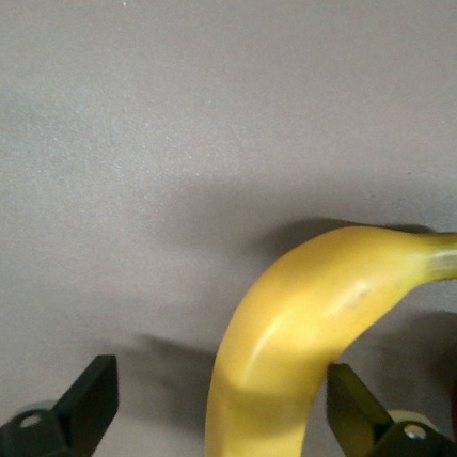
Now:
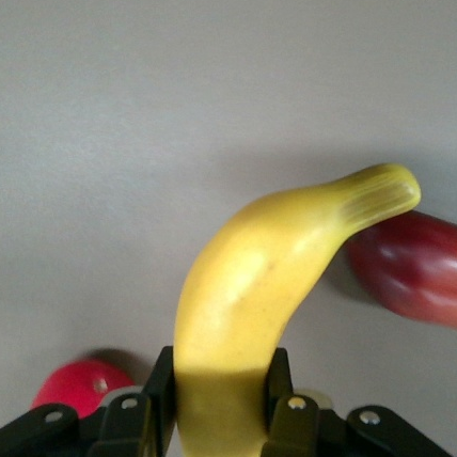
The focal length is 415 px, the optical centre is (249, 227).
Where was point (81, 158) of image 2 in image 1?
[40, 171]
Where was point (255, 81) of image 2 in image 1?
[349, 97]
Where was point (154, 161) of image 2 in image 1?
[157, 198]
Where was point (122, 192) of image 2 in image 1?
[95, 239]
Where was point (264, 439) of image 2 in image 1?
moved
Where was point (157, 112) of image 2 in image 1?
[178, 119]
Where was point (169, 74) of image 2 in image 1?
[209, 60]
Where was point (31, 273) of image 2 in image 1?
out of view
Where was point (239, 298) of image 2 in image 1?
moved
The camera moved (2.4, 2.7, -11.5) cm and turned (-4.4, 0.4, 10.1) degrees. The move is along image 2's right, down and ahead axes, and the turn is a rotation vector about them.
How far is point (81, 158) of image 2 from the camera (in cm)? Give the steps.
Match in image 1: (40, 171)
Lens distortion: small
With the camera's turn undone = (40, 171) rotated by (4.4, -0.4, -10.1) degrees = (25, 177)
Disparity in x = 25 - 81 = -56 px
Pixels from centre = 25 - 249 = -224 px
Depth = (focal length * move right - pixels from centre * move ahead) / disparity = (415 * 2.4 - (-224) * (-11.5)) / (-56) = (996 - 2576) / (-56) = -1580 / (-56) = 28.2 cm
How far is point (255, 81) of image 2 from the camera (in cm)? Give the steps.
Match in image 1: (349, 97)
Lens distortion: small
With the camera's turn undone = (349, 97) rotated by (4.4, -0.4, -10.1) degrees = (321, 46)
Disparity in x = 321 - 255 = 66 px
Pixels from centre = 321 - 249 = 72 px
Depth = (focal length * move right - pixels from centre * move ahead) / disparity = (415 * 2.4 - 72 * (-11.5)) / 66 = (996 - (-828)) / 66 = 1824 / 66 = 27.6 cm
